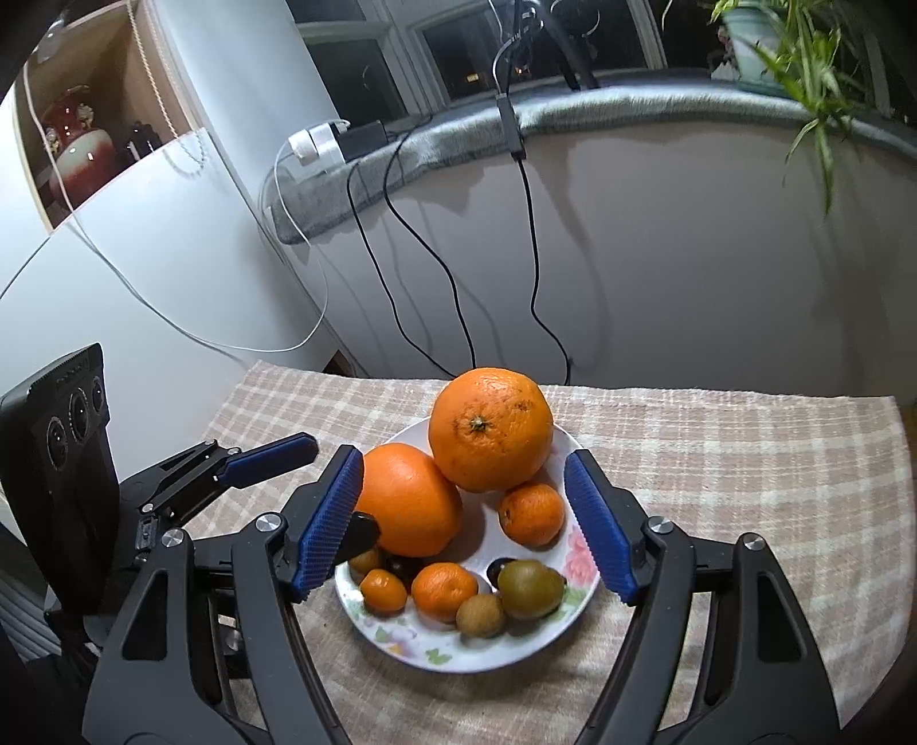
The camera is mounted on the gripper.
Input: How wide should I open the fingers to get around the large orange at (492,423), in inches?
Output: I'd put it at 2.7 inches.
